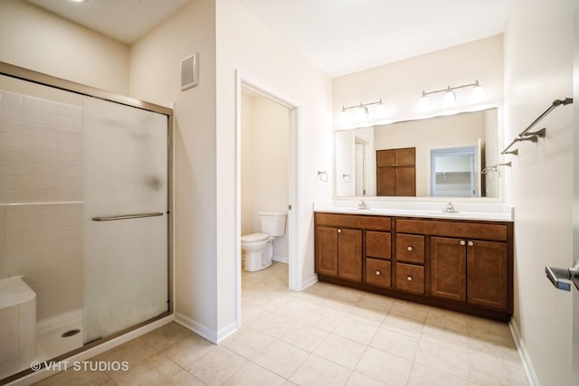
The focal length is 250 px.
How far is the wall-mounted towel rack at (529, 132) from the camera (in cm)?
120.2
